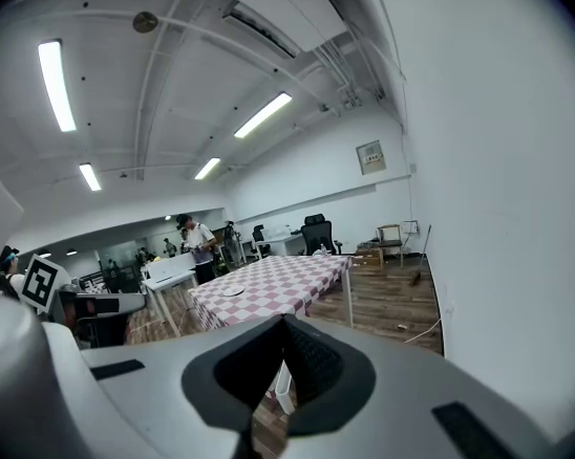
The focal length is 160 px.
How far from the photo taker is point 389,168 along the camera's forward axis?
245.2cm

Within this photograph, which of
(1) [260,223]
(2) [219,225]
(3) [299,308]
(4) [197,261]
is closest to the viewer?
(3) [299,308]

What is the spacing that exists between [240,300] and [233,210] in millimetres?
4987

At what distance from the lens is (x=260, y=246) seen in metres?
4.306

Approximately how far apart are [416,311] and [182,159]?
552.1cm

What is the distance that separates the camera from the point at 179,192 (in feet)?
14.311

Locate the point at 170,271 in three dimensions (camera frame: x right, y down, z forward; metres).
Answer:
(-1.533, 0.541, 1.757)

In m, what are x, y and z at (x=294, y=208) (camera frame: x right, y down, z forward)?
(0.168, -0.531, 3.903)

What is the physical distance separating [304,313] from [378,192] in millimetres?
2719

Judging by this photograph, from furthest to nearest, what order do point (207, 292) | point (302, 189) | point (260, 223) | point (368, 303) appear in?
point (260, 223), point (302, 189), point (368, 303), point (207, 292)

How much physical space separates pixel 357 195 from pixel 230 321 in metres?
3.000

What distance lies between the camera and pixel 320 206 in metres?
3.464

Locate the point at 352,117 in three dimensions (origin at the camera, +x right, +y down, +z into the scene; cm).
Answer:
(124.6, -217.8, 264.1)

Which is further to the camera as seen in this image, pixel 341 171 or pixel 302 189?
pixel 302 189

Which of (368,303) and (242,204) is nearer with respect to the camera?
(368,303)

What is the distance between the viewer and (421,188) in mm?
1816

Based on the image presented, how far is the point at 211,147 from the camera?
3.438m

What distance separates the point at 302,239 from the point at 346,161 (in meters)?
1.982

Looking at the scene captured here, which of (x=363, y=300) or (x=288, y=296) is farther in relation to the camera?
(x=363, y=300)

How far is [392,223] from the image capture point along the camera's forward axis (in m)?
2.599

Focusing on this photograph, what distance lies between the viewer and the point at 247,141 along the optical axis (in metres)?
3.561

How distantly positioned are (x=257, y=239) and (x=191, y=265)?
87.14 inches

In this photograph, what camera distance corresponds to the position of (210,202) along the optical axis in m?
5.109
